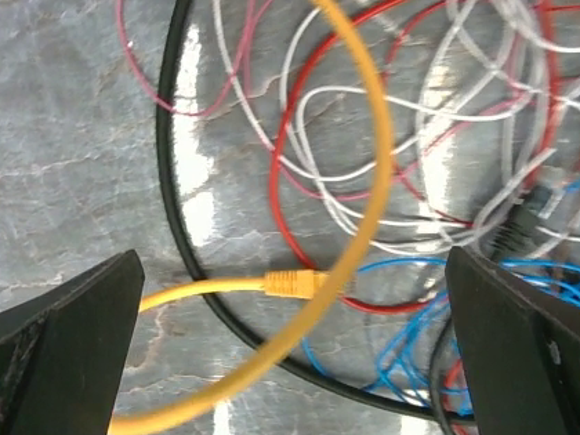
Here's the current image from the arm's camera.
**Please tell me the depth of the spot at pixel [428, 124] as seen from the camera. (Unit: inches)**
9.2 in.

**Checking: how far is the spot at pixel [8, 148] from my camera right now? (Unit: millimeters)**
239 mm.

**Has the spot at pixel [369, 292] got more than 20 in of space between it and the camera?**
No.

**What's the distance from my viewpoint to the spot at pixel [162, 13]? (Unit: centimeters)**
21.8 cm.

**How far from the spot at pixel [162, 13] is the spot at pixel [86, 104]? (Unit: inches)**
2.0 in.

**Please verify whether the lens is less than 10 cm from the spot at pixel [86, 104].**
No.

